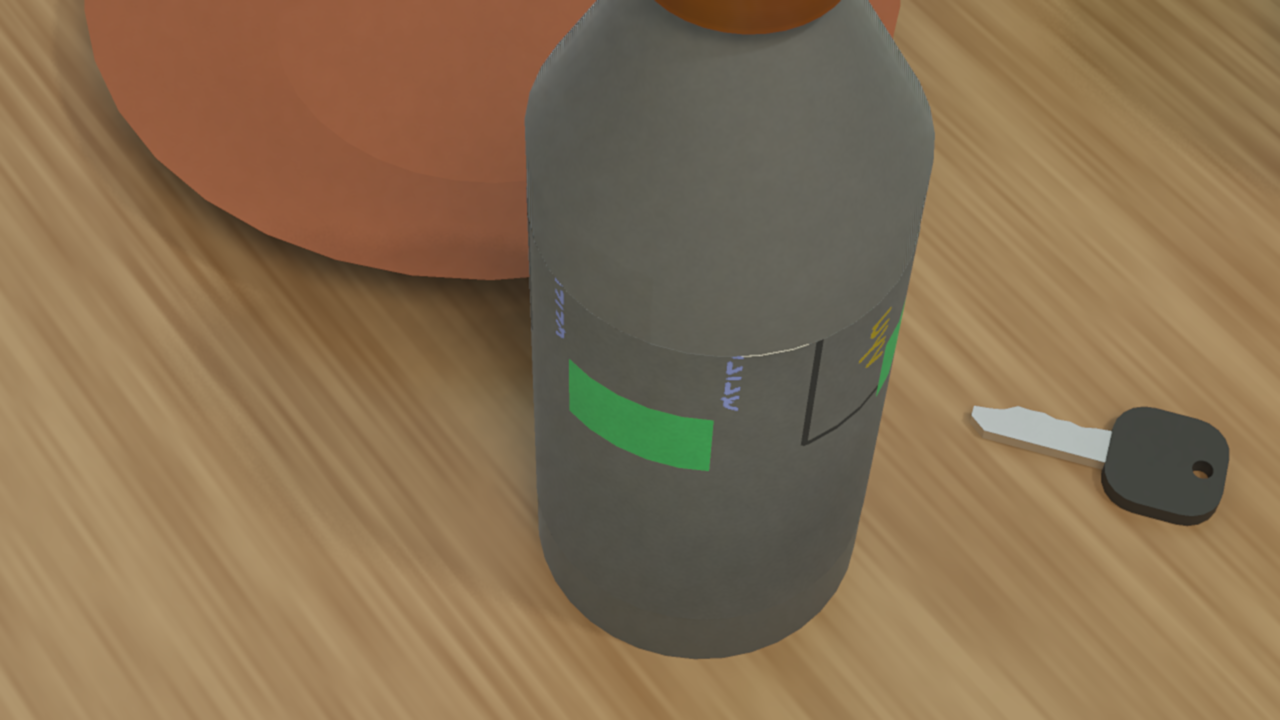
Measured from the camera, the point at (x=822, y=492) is 34.2 centimetres away.
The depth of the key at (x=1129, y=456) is 39.9 centimetres.
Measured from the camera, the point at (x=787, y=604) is 36.9 centimetres away.
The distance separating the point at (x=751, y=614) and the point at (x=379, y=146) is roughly 13.4 centimetres.
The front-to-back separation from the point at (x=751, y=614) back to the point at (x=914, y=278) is 6.1 centimetres.
